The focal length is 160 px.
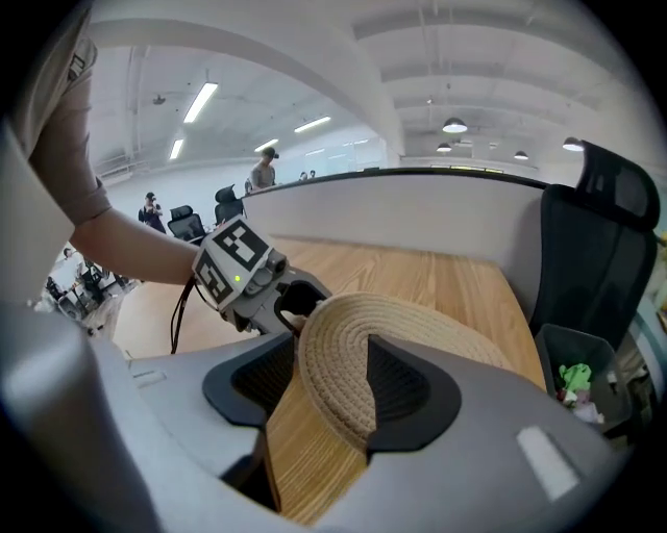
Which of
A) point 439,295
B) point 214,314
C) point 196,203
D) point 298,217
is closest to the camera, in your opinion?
point 439,295

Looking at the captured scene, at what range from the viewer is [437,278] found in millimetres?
342

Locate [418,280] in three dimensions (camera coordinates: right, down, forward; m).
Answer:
(0.204, 0.043, 0.347)

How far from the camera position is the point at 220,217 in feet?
4.750

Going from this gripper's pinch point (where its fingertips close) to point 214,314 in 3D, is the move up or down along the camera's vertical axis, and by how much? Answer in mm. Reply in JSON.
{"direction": "down", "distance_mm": 78}

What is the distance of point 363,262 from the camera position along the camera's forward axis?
0.463 m

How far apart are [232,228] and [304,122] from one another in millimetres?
6413

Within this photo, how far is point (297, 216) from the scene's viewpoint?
71.3 centimetres

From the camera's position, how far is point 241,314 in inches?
6.10

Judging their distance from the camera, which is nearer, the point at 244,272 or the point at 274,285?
the point at 244,272

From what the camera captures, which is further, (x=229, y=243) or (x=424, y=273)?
(x=424, y=273)

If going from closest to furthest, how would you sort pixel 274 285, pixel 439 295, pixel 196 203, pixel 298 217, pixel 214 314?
pixel 274 285 < pixel 439 295 < pixel 214 314 < pixel 298 217 < pixel 196 203

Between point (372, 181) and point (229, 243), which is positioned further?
point (372, 181)

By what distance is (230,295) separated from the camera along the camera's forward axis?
14.6 cm

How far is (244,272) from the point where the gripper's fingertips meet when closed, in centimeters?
10.6

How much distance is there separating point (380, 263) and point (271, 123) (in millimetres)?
6635

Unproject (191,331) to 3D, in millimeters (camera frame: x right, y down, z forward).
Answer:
(-336, 165, 284)

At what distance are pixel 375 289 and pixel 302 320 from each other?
169 millimetres

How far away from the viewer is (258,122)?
401.3cm

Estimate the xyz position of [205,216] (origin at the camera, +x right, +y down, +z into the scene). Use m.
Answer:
(-4.618, -1.700, 4.753)

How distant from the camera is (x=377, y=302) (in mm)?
192

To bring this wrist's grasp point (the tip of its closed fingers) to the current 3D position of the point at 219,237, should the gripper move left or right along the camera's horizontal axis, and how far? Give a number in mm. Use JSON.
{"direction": "left", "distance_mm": 109}

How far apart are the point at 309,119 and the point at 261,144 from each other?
2522mm

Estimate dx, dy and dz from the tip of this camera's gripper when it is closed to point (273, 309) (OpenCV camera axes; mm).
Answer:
(-65, 5, 76)

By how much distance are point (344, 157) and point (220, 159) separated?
15.127 feet

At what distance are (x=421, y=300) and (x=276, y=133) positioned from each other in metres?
7.413

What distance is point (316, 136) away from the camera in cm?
455.4
